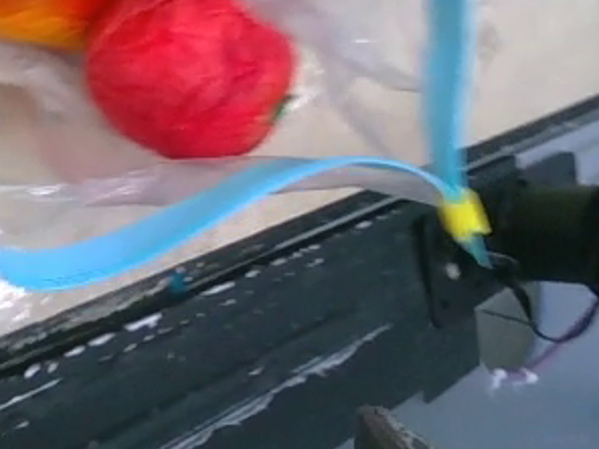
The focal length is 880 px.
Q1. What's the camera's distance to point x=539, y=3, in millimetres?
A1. 628

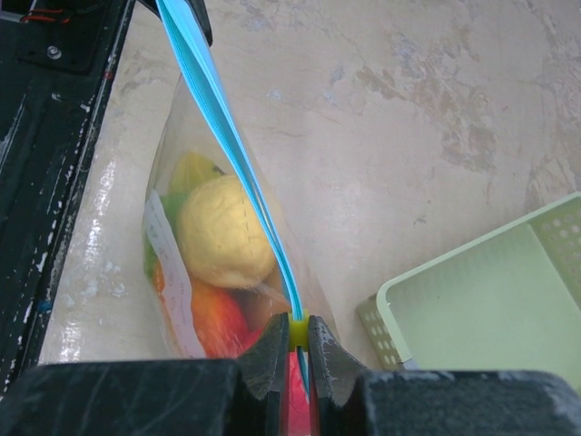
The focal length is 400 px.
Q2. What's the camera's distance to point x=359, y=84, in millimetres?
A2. 514

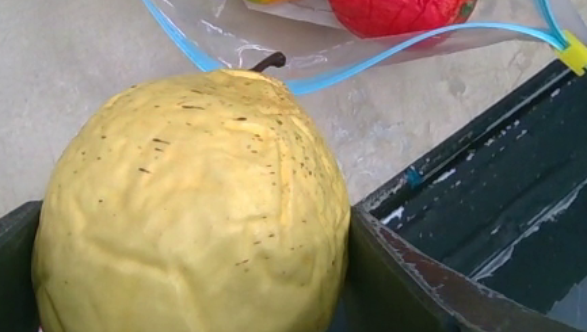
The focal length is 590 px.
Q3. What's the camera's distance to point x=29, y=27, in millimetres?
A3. 262

